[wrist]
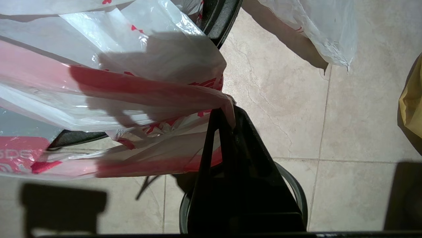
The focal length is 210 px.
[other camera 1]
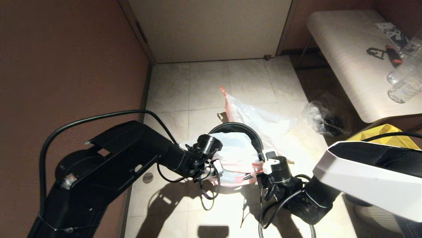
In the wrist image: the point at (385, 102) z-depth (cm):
42.6
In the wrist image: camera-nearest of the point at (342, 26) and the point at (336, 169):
point at (342, 26)
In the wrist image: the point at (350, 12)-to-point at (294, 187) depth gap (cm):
13.7
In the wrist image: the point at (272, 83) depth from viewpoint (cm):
39.7
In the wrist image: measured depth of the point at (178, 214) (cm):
41.5
